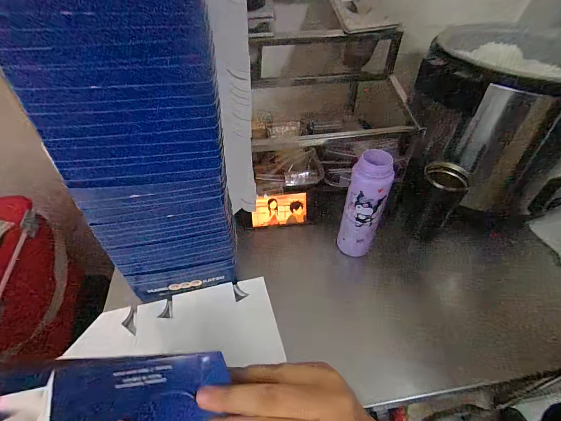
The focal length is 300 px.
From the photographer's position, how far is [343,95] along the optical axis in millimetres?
704

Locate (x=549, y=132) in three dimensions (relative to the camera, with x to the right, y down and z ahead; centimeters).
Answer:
(50.2, -14.7, 56.3)

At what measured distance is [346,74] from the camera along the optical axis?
67.9 centimetres

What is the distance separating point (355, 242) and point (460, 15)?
0.593 m

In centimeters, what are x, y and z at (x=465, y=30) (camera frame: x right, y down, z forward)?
(38.0, -36.9, 61.7)

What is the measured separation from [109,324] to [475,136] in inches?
30.69

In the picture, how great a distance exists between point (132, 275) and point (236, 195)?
0.745 feet

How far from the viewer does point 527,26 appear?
29.87 inches

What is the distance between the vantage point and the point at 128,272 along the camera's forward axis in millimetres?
490

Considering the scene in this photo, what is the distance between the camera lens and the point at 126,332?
1.628 ft

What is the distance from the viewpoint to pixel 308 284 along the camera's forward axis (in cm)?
73.0

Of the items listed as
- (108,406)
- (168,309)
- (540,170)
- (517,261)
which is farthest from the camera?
(517,261)

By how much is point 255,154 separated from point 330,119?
0.668ft

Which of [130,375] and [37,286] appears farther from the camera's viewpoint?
[37,286]

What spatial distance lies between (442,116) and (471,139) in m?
0.083

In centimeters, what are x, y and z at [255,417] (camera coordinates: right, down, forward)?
(-1.7, 13.8, 20.2)

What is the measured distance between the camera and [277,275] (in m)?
0.731

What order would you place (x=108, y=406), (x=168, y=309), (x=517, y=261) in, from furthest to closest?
(x=517, y=261), (x=168, y=309), (x=108, y=406)

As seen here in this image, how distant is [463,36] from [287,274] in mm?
630

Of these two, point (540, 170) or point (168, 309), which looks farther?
point (540, 170)

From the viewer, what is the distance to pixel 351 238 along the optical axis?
1.920ft

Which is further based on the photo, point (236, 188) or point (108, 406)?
point (236, 188)

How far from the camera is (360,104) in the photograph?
27.03 inches
